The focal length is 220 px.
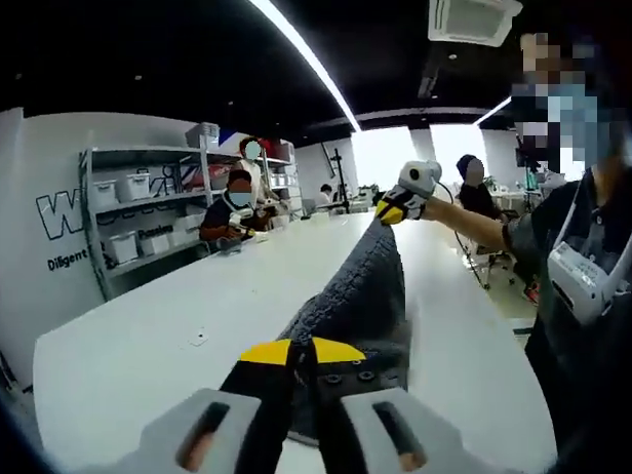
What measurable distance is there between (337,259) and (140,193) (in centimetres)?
202.2

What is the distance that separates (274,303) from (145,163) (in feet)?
9.759

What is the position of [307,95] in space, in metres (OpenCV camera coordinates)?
(-0.159, -2.851, 3.706)

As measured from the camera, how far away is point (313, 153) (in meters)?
6.754

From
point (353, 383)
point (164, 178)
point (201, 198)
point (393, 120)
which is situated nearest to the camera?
point (353, 383)

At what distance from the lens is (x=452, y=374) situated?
0.660 ft

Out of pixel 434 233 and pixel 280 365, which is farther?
pixel 434 233

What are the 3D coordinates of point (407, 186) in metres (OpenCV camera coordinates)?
(0.201, -0.111, 0.435)

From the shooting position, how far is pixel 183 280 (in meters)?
0.755

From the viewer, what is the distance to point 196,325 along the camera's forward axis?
0.415 metres

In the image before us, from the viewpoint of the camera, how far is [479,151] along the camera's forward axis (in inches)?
197.96

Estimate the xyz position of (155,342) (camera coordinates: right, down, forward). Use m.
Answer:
(-0.352, 0.230, 0.336)

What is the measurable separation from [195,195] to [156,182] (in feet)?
2.687

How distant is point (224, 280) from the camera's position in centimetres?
71.2

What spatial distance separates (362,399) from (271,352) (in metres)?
0.051

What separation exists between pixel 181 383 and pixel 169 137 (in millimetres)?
3666

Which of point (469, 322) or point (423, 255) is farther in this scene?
point (423, 255)

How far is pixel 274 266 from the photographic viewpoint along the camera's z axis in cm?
81.0

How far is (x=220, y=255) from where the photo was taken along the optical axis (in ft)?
3.654

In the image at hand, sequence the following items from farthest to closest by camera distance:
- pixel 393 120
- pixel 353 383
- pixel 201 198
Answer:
pixel 393 120, pixel 201 198, pixel 353 383

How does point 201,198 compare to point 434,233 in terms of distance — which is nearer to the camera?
point 434,233

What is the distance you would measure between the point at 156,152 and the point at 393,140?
6.441 metres

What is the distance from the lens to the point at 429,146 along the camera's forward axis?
5823 millimetres
